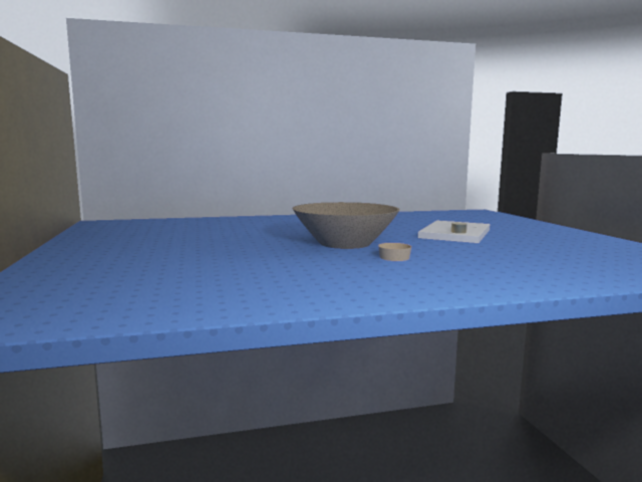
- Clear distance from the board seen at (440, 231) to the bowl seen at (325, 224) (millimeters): 86 millimeters
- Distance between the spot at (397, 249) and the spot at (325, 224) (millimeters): 140 millimeters
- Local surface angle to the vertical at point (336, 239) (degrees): 41°
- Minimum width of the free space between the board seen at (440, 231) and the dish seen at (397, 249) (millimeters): 175 millimeters
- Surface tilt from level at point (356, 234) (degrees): 51°
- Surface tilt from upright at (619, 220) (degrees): 0°
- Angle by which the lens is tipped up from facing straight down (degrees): 79°
